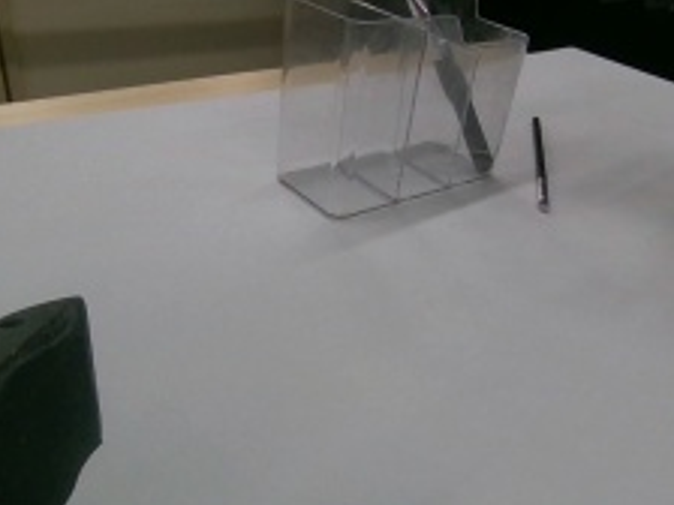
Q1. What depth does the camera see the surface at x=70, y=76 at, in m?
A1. Looks like 1.482 m.

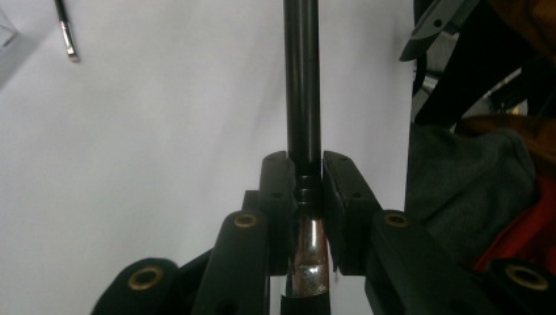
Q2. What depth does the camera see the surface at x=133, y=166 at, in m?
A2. Looks like 0.186 m.

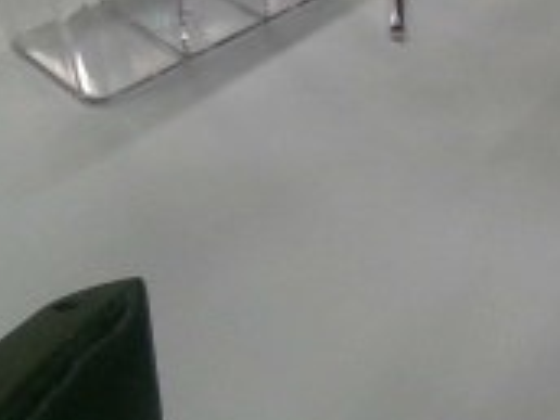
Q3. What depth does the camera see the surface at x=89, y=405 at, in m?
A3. Looks like 0.078 m.

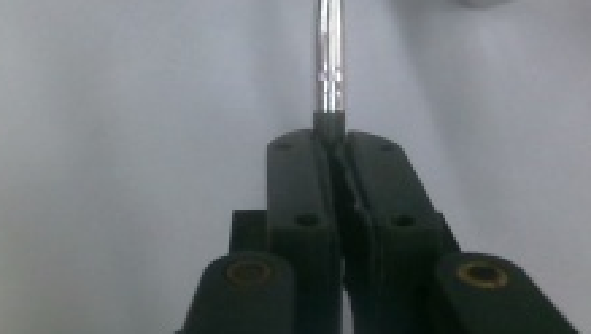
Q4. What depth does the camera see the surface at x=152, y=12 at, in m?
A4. Looks like 0.142 m.

